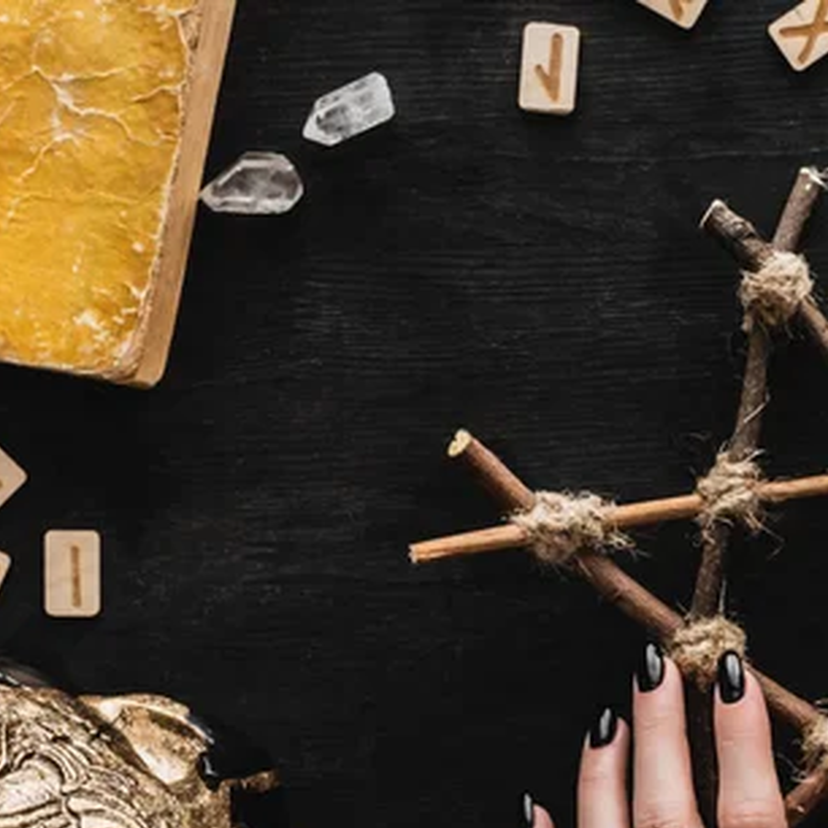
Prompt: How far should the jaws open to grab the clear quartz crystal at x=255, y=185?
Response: ~20mm

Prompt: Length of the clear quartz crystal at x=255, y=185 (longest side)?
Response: ~32mm

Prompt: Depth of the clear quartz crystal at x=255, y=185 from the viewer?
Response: ~760mm

